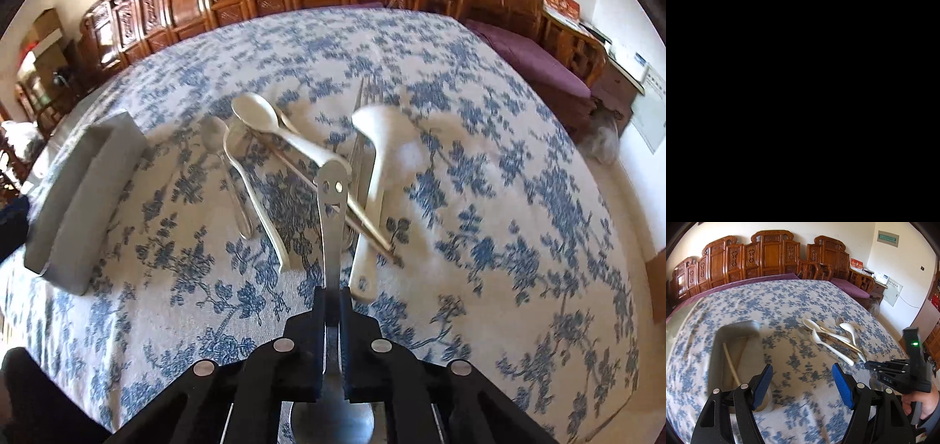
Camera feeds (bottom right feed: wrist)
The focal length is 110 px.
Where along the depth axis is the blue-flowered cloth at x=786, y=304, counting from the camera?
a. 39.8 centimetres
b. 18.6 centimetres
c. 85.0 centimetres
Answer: a
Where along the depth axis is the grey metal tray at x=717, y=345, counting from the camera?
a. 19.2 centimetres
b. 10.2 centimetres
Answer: a
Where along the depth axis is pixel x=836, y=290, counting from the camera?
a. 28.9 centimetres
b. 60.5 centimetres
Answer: b
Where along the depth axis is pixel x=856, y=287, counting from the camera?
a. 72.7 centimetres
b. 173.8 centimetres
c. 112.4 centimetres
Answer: c
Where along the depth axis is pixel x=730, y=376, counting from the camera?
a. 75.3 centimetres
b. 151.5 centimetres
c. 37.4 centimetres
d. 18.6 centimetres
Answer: d
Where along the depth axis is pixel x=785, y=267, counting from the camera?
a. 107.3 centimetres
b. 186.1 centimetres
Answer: a
